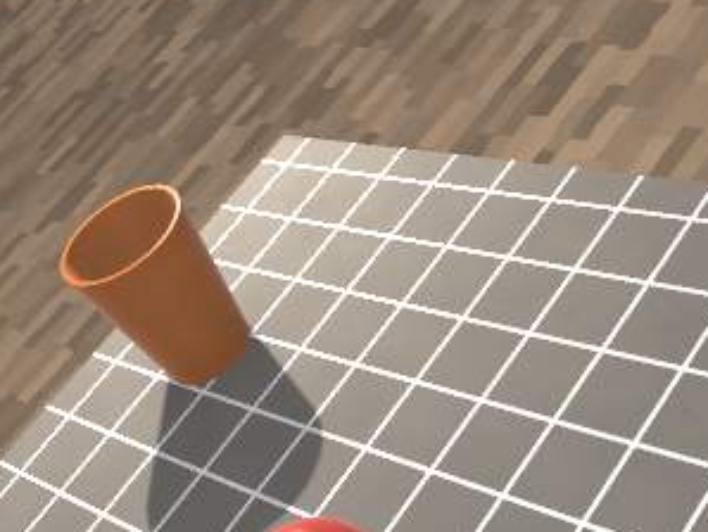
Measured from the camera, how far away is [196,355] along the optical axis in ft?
2.680

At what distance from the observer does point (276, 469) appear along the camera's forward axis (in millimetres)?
750

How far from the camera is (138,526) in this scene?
2.524 feet

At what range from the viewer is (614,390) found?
67.8 cm

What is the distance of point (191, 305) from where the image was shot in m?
0.797

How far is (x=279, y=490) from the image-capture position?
737 millimetres
